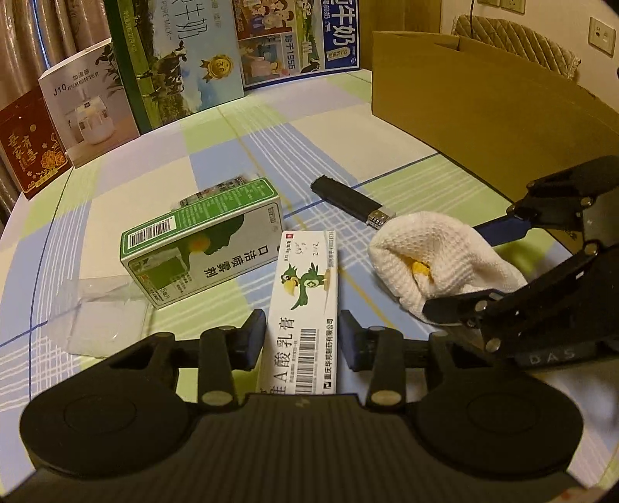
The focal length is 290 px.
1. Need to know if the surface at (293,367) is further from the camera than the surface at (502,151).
No
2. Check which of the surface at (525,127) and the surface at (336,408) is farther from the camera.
The surface at (525,127)
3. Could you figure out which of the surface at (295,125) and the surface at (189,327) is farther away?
The surface at (295,125)
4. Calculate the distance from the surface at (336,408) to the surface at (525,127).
About 28.0 centimetres
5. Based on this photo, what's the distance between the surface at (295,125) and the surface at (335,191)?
About 16.9 centimetres
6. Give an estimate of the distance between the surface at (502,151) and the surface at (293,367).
About 27.6 centimetres
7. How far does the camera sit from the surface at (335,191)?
About 25.9 centimetres
